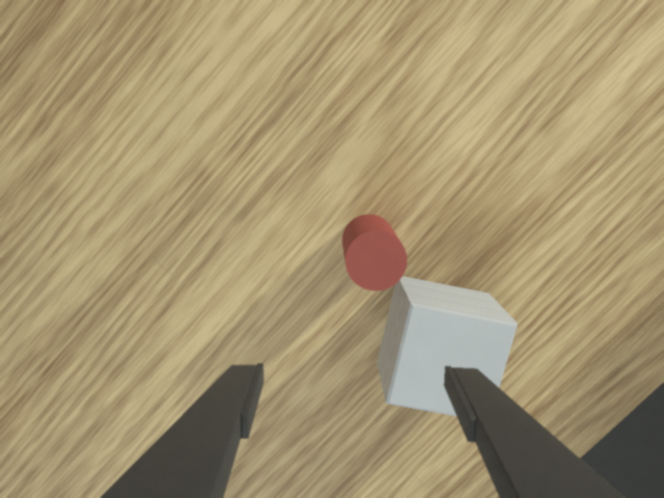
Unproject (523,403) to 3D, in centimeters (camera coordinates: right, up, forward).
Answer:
(10.4, -8.4, 32.1)

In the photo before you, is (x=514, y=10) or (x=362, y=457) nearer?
(x=514, y=10)

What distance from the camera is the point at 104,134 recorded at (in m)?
0.287

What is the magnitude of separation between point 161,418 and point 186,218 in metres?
0.111

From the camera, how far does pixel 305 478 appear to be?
12.94 inches

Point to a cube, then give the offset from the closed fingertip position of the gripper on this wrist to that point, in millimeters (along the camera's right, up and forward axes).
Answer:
(439, 340), offset (42, -9, 114)

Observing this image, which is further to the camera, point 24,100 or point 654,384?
point 654,384

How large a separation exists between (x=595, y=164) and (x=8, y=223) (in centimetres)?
29.3

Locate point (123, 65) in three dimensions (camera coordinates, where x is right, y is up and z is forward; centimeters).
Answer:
(-9.8, 8.7, 28.0)

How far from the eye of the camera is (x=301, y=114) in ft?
0.939

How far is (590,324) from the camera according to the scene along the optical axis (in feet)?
1.023

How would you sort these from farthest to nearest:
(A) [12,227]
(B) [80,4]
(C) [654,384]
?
(C) [654,384], (A) [12,227], (B) [80,4]

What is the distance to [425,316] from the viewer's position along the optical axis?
10.16 inches

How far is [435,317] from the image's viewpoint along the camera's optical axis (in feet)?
0.848

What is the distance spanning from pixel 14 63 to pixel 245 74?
10.9cm

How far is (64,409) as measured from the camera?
0.317m

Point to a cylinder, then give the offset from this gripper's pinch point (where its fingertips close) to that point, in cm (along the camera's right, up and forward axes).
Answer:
(372, 253), offset (1.2, 2.9, 10.8)

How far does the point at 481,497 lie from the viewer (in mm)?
333

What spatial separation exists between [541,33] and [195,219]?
18.9 centimetres
